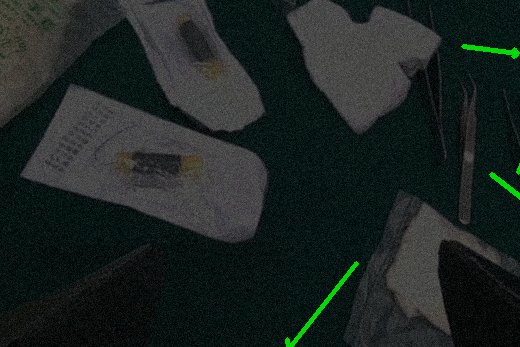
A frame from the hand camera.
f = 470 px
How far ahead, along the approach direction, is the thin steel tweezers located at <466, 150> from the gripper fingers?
Approximately 154 mm
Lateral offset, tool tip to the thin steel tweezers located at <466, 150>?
Right: 109 mm
